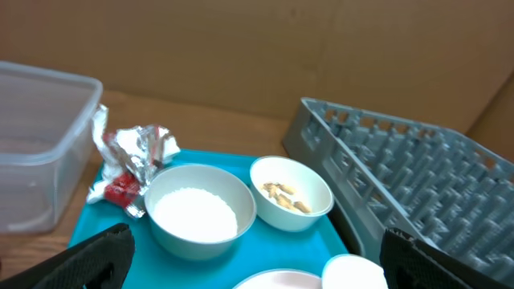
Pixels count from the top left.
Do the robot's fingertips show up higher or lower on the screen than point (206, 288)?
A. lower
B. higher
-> B
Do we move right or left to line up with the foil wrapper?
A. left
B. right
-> A
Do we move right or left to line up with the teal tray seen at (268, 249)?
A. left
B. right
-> B
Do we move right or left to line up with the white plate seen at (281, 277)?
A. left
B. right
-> B
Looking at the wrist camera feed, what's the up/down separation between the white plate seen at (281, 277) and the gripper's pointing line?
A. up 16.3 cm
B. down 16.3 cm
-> B
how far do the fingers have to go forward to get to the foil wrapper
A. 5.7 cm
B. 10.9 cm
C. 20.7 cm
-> C
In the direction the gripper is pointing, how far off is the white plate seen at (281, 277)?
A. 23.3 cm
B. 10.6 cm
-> B
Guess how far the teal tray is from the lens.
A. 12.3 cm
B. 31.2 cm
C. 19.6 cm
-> B
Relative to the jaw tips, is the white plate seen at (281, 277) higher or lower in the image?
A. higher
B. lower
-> B
